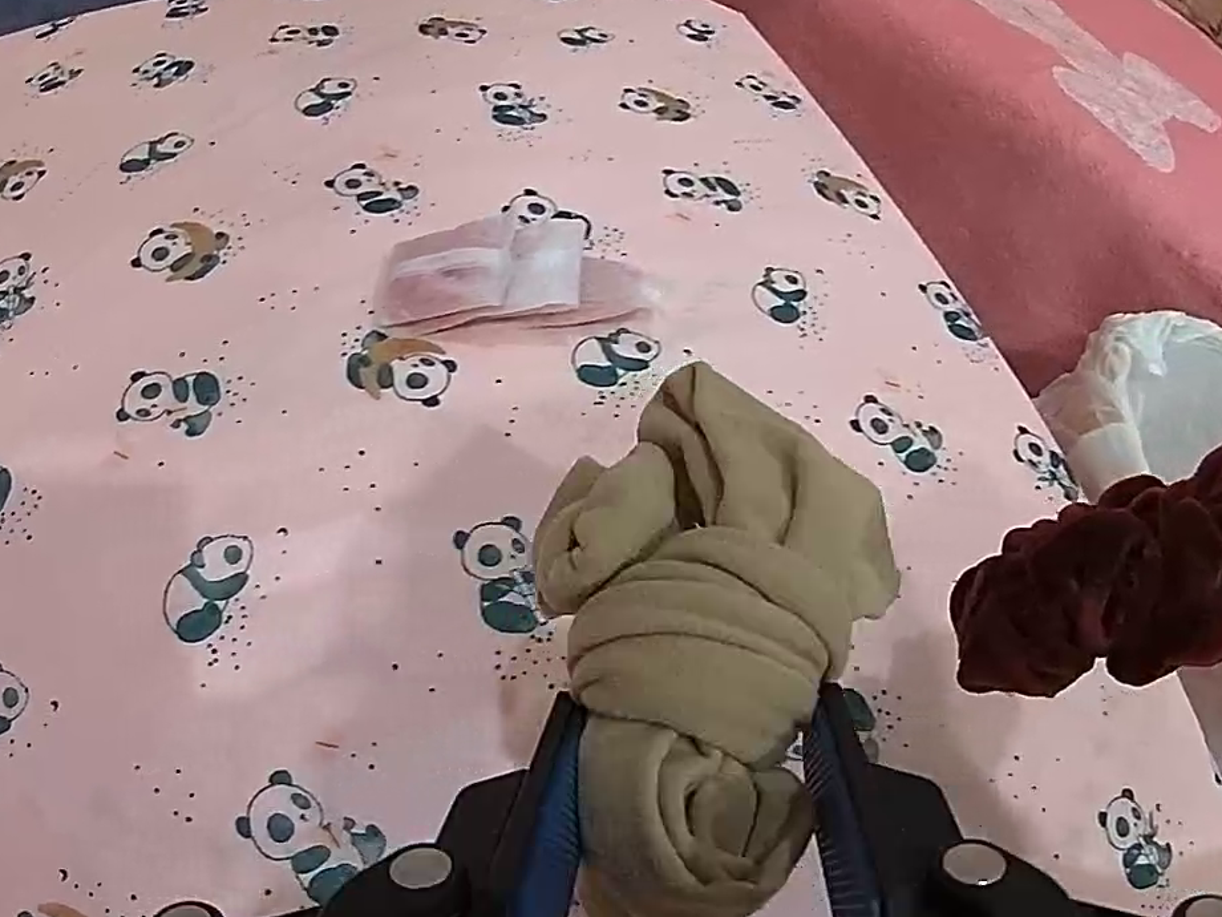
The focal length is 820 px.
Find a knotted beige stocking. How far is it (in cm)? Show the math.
Pixel: (705, 619)
Edge pixels: (568, 670), (857, 627)
Size in pixels = sqrt((857 - 568)^2 + (670 - 627)^2) = 292 px
True size: about 4.3 cm
Depth = focal length * true size / size in pixels = 820 * 4.3 / 292 = 12.1 cm
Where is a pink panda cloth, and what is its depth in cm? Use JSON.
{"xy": [21, 380], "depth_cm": 19.1}
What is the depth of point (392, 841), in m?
0.170
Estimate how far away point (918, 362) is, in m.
0.309
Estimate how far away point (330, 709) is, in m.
0.181
